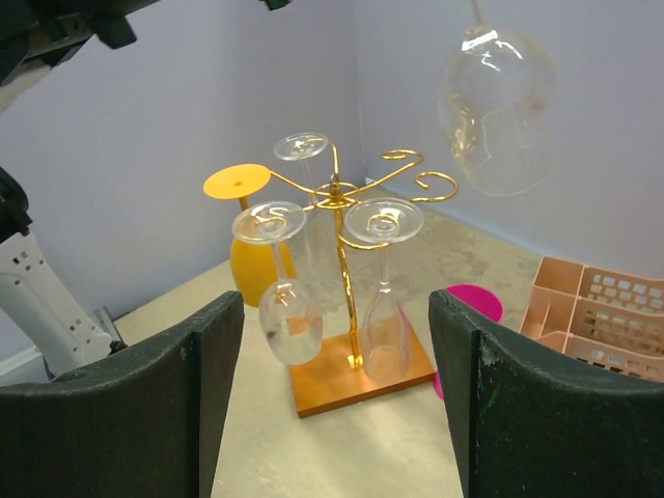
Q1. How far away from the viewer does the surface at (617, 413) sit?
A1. 2.0 inches from the camera.

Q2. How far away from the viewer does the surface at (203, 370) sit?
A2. 4.2 inches from the camera.

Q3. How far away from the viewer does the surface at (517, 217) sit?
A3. 33.3 inches from the camera.

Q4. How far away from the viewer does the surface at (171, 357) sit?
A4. 3.4 inches from the camera.

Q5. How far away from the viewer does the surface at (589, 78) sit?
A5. 24.5 inches from the camera.

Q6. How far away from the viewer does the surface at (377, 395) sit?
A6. 23.8 inches from the camera.

